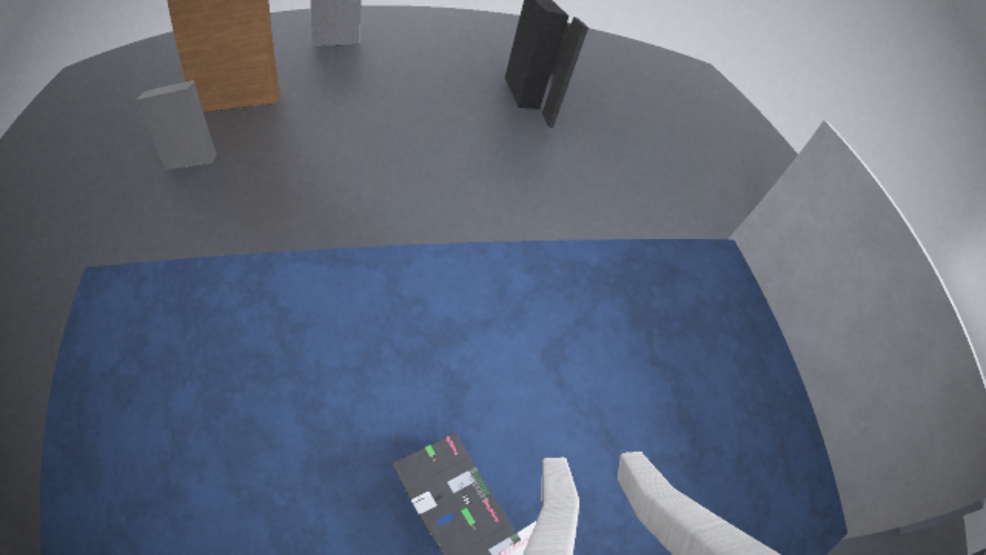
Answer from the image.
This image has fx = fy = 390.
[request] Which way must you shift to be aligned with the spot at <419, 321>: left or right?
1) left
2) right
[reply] 1
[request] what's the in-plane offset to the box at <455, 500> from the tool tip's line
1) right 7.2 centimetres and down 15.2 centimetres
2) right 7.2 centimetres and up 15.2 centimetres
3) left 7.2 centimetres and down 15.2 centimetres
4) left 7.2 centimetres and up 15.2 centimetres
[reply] 3
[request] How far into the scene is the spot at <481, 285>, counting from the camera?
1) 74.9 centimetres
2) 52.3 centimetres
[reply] 2
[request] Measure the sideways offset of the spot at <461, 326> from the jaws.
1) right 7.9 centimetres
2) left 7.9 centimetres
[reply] 2
